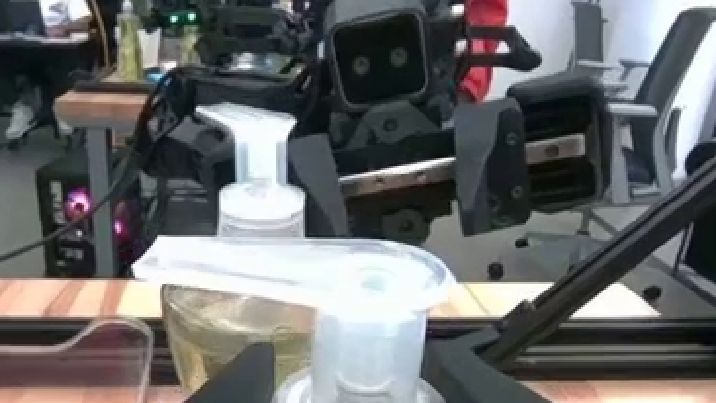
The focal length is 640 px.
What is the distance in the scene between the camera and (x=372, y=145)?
0.304m

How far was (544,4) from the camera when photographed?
4.152 metres

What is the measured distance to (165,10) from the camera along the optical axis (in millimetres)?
1685

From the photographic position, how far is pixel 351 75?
305 millimetres

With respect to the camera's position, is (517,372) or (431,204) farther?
(517,372)

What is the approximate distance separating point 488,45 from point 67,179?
1.410m

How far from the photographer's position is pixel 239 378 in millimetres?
86

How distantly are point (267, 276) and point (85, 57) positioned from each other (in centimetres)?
380.2

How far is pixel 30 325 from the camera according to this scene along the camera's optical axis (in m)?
0.492

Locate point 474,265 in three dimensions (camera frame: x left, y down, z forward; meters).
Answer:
(-0.479, 0.272, 2.703)

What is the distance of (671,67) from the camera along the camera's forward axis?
2487 mm

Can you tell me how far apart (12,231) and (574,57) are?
3.328 m

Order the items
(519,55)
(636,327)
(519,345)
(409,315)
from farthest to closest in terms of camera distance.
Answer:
(519,55) → (636,327) → (519,345) → (409,315)

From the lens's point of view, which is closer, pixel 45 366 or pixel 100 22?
pixel 45 366

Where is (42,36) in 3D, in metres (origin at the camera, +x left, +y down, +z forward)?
(1.737, -0.908, 3.414)

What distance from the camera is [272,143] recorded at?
19.7 centimetres

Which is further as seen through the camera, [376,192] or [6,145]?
[6,145]

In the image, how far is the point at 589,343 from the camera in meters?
0.547

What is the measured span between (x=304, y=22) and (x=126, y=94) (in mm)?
506

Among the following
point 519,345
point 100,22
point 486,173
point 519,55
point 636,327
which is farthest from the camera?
point 100,22

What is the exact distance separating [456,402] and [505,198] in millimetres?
210

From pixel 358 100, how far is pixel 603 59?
393.9cm

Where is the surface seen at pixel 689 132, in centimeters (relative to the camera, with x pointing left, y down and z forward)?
(-144.6, -29.4, 297.2)
